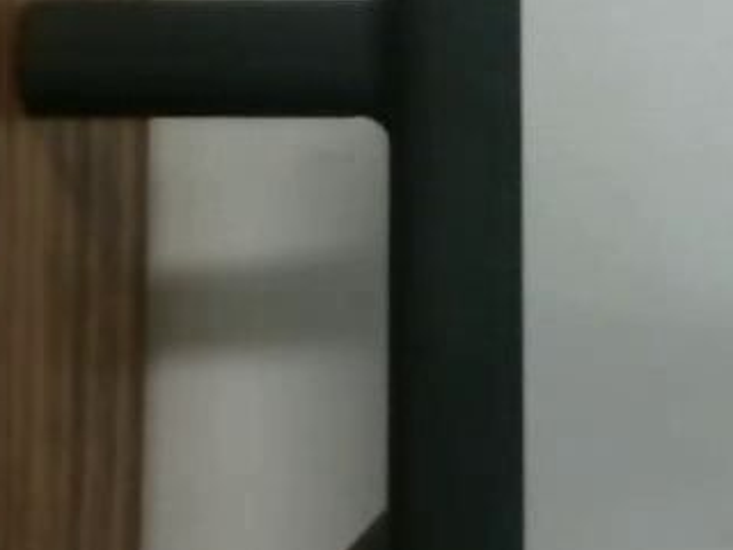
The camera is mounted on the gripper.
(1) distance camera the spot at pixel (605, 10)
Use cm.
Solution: About 21cm.
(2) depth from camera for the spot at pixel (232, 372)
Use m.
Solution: About 0.22m.
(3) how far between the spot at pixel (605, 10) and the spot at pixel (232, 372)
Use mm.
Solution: About 81mm.
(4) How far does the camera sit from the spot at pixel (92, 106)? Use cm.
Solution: About 15cm.
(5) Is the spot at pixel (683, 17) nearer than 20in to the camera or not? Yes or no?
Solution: Yes.
